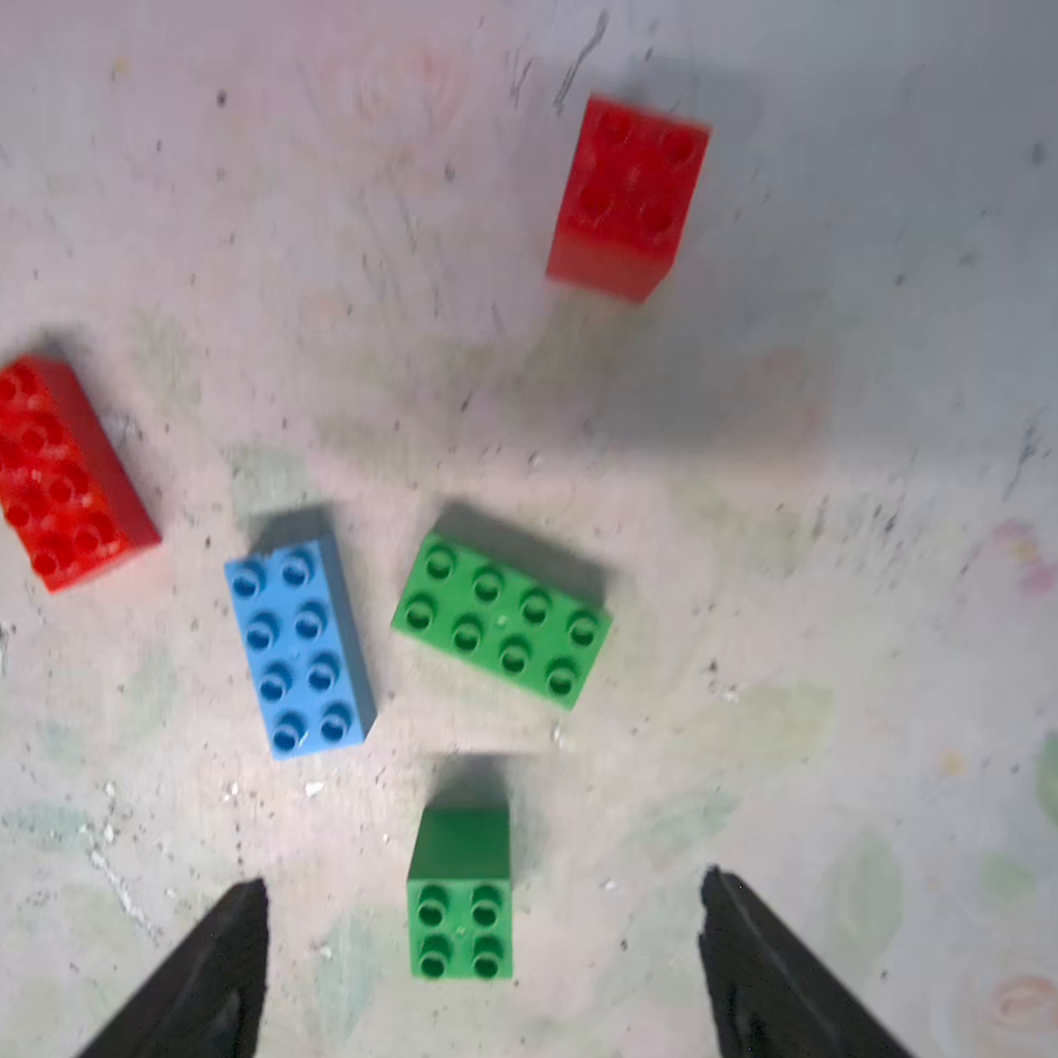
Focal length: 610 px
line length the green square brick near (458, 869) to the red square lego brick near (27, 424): 18.8cm
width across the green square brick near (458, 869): 3.1cm
